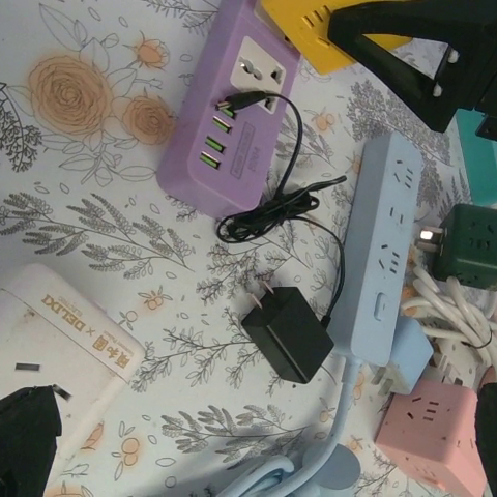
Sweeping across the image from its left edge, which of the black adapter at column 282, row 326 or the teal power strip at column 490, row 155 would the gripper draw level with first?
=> the black adapter
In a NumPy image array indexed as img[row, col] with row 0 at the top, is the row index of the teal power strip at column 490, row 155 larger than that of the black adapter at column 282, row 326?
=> no
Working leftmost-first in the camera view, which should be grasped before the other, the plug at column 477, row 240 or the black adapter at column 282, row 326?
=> the black adapter
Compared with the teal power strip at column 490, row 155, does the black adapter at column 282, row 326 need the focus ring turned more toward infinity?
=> no
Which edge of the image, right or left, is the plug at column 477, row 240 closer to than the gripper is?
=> right
